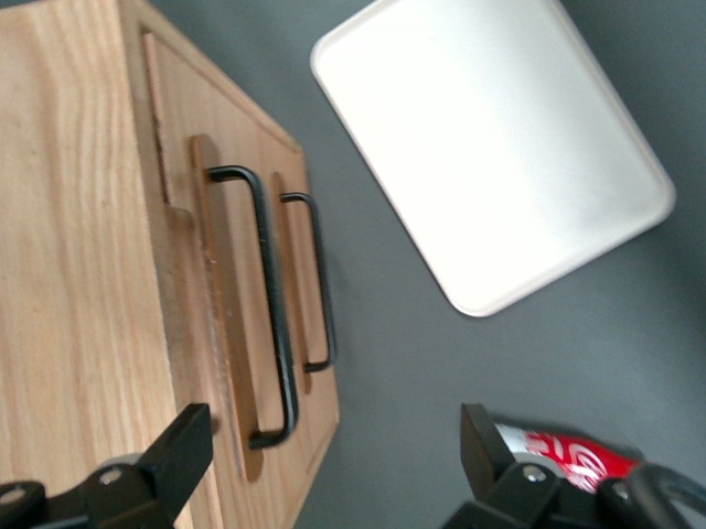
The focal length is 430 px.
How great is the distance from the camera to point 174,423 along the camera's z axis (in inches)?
4.89

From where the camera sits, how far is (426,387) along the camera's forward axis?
20.23 inches

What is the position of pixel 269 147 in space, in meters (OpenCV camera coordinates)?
(-0.080, -0.108, 0.387)

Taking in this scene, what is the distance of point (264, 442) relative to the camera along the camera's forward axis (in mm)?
248

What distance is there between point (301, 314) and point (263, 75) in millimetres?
319

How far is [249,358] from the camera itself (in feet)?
0.85

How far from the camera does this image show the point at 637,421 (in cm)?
48.0

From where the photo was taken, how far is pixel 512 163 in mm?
490

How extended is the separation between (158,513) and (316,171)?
1.561 ft

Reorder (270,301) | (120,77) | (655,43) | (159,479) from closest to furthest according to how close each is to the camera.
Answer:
(159,479) → (120,77) → (270,301) → (655,43)

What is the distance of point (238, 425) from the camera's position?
23.4cm

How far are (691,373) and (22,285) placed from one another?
0.61 m

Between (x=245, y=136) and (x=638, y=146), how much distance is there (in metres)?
0.43

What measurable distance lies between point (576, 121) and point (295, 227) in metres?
0.34

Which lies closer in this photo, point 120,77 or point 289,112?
point 120,77

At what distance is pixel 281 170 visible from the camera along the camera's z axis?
1.350 feet

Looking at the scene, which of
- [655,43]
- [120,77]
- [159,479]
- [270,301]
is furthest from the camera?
[655,43]

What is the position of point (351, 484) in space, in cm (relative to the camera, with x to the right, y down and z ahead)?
(-0.8, 27.5, 52.9)

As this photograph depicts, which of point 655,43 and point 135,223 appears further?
point 655,43

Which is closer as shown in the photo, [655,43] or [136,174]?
[136,174]

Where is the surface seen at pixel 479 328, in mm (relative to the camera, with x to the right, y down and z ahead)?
(144, 76, 503)

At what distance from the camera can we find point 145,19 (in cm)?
21.7
